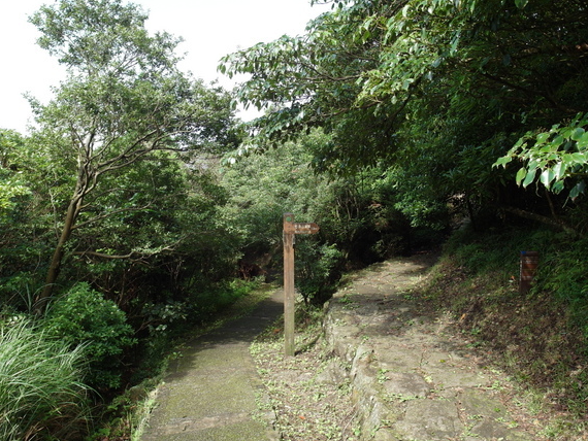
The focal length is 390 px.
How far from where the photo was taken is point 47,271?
20.7 feet

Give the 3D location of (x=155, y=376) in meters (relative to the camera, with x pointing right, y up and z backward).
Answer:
(-2.18, -2.45, -6.21)

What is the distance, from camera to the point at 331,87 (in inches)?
195

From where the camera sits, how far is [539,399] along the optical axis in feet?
10.8

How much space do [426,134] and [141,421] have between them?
18.7ft

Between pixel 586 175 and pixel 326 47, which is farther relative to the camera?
pixel 326 47

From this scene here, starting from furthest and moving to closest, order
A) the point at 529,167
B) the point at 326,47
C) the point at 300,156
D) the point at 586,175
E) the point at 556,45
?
the point at 300,156 > the point at 326,47 > the point at 556,45 > the point at 586,175 > the point at 529,167

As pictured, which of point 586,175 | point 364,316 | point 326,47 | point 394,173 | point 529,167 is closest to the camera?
point 529,167

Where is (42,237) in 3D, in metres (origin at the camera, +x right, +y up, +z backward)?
(-4.13, -0.28, -6.53)

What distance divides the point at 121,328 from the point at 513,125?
6.09 metres

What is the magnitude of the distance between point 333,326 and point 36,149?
5.51m

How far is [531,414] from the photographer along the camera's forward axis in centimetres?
323

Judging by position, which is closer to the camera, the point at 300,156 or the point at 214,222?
the point at 214,222

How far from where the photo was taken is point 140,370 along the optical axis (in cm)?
693

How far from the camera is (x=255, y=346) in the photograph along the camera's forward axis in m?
7.36

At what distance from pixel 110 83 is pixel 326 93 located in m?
3.44

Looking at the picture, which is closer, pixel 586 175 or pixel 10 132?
pixel 586 175

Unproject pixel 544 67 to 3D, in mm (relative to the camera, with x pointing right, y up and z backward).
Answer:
(2386, 1461, -3709)

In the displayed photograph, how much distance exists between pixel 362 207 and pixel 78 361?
309 inches

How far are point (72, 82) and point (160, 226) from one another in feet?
9.18

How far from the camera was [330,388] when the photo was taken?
16.5 feet

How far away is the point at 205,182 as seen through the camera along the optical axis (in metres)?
8.30

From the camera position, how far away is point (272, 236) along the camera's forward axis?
29.6 ft
